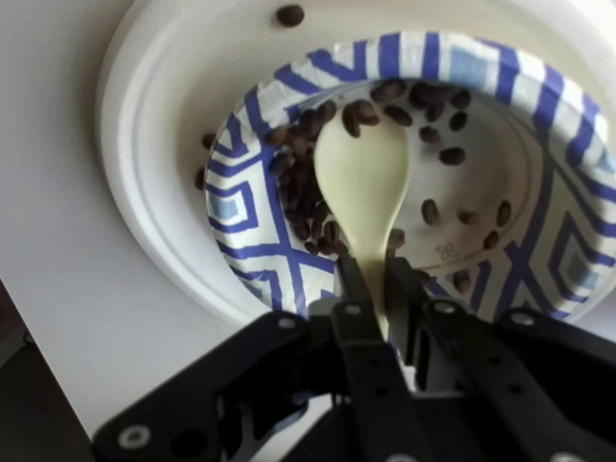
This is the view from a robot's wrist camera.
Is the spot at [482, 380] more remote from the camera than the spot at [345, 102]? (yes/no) No.
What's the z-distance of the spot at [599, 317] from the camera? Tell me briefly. Approximately 23.5 cm.
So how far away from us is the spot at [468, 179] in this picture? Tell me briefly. Looks like 19.3 cm.
